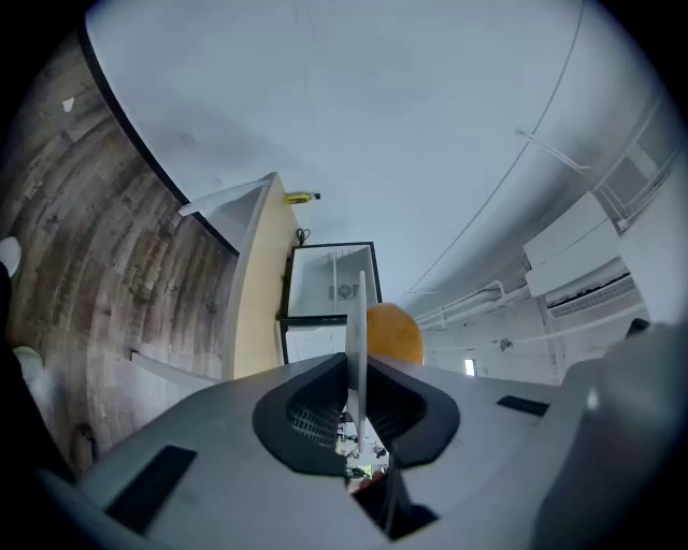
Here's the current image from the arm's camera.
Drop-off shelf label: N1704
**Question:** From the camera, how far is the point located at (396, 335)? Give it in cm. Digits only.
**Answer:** 14.6

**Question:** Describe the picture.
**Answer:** A fisheye view, turned on its side, shows a gripper near a rounded orange object, with a light wood-coloured tabletop, a black-edged white panel, a wood-look floor and pale walls around it.

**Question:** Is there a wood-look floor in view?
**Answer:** Yes, a brownish-grey wood-look floor is visible on the left.

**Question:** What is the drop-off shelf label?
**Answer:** The drop-off shelf label is N1704.

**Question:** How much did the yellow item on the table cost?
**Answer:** I can't tell its price from the photo.

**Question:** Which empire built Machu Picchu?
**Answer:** The Inca Empire built Machu Picchu.

